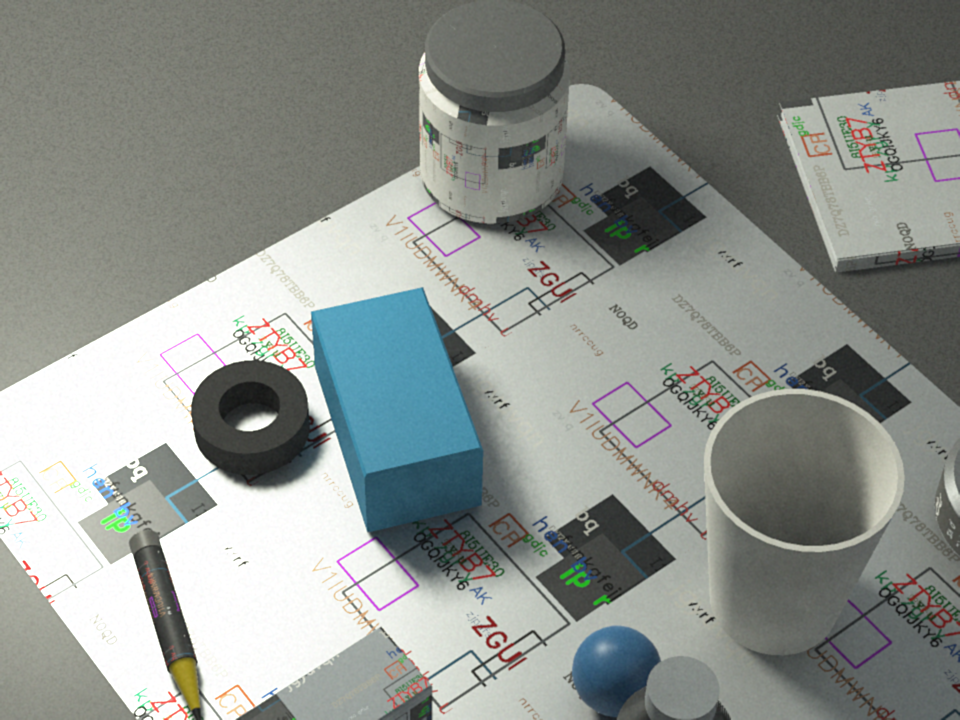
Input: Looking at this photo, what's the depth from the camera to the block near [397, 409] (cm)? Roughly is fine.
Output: 108
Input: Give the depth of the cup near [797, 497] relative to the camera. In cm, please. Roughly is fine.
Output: 106
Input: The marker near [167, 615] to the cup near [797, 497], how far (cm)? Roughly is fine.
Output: 31
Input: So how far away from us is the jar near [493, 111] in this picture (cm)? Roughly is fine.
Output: 115
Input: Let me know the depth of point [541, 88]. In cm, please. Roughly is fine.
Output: 115
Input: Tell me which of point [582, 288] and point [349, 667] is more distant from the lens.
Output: point [582, 288]
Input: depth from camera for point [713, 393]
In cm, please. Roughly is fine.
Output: 115
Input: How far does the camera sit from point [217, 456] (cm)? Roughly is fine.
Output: 111
